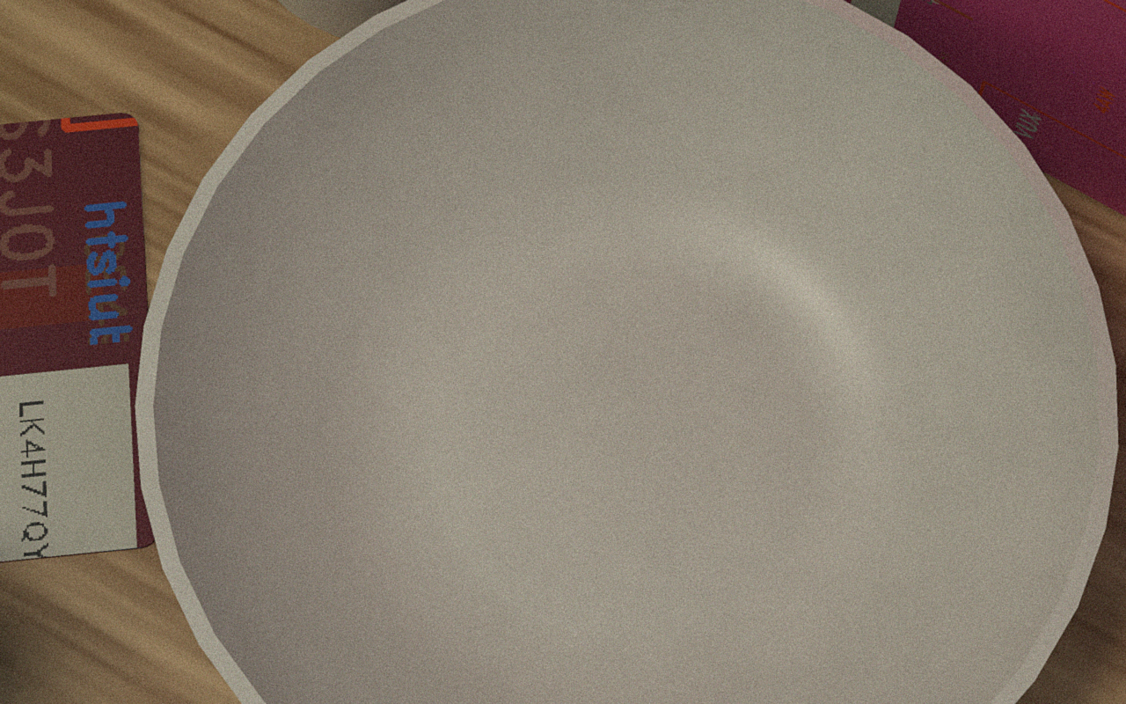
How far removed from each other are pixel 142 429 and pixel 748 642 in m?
0.111

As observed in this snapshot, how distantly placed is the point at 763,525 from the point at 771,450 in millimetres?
14

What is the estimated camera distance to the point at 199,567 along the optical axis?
40.6 cm

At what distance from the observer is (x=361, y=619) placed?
42.6 cm

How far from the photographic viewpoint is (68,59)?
0.476m

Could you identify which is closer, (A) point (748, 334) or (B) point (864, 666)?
(B) point (864, 666)

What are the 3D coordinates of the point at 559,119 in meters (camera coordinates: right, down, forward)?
(-0.001, -0.043, 0.454)

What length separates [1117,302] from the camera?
1.501 ft

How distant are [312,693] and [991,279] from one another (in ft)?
0.452

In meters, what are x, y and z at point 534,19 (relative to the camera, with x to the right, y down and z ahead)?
(-0.005, -0.060, 0.444)

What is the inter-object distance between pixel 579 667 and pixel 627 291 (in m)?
0.071

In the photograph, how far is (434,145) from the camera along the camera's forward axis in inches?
17.69

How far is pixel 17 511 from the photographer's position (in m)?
0.444

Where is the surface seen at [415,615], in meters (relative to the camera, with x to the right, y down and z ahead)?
(-0.026, 0.046, 0.431)

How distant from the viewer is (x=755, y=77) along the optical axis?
17.61 inches

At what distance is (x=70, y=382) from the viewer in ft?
1.485

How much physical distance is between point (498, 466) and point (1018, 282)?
0.097 meters

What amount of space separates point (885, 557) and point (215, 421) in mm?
119

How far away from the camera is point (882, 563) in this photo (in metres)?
0.433
